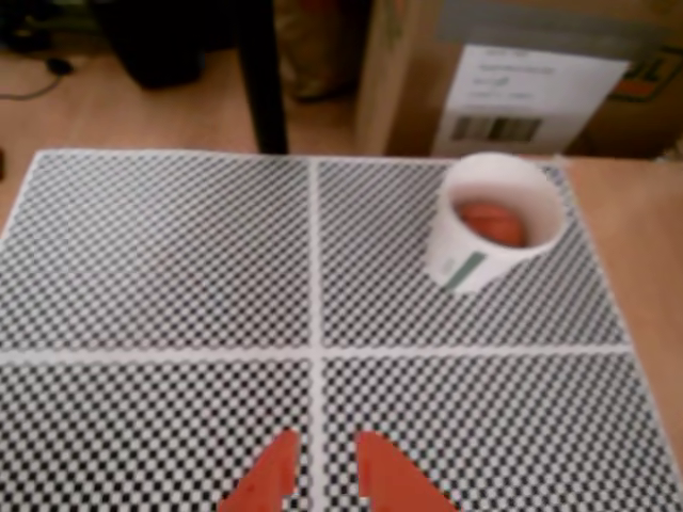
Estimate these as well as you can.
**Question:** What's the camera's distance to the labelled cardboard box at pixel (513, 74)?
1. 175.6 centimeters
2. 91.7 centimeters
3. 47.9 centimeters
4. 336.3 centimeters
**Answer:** 3

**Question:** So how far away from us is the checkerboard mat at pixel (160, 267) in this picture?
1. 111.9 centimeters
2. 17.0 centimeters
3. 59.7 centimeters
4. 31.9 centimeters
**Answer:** 4

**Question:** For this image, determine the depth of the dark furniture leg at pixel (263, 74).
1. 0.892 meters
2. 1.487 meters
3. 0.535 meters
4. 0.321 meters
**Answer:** 4

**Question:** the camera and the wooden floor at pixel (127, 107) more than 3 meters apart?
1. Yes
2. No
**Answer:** 2

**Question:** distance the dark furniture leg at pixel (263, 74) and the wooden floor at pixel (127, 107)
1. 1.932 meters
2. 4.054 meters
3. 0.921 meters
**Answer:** 3

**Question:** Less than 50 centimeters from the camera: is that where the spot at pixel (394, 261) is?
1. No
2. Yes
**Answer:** 2

